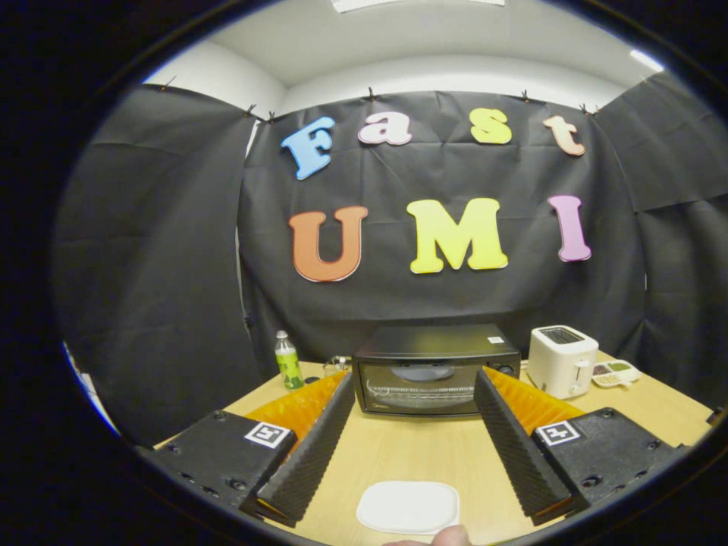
So is the green bottle near (288, 362) further from the camera than 100 cm, would you say? No.
How far is the spot at pixel (433, 207) beyond the white pop-up toaster near (561, 361) as seen from the camera in centimeters? Digits only. 49.2
Where along the depth axis is the wooden table near (415, 451), counting from the camera in centimeters? Digits only. 32.8
Of the spot at pixel (262, 163) and the black toaster oven near (435, 371), which is a longer way from the camera? spot at pixel (262, 163)
How far does the white pop-up toaster near (561, 361) sit from the green bottle near (288, 362) in centimeters? Digits only. 65.7
